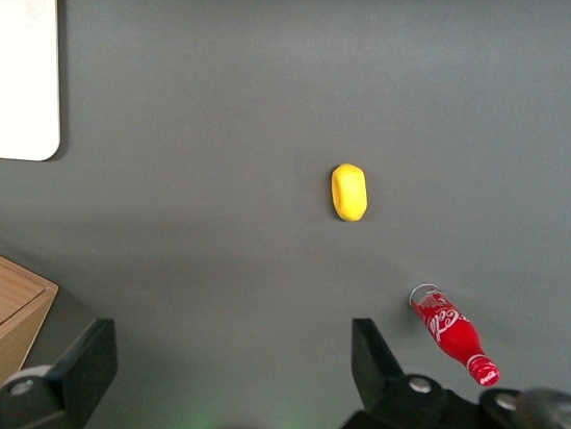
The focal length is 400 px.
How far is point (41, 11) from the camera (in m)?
0.551
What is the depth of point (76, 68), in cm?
56.7
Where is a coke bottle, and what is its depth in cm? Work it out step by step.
Location: (453, 333)
Endpoints: (441, 347), (469, 322)
Size in the image = √((469 − 441)² + (347 − 322)²) = 38 px
Real size ≈ 4.8 cm
Depth = focal length × real size / size in the image = 400 × 4.8 / 38 = 50.5 cm
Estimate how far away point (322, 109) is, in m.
0.572
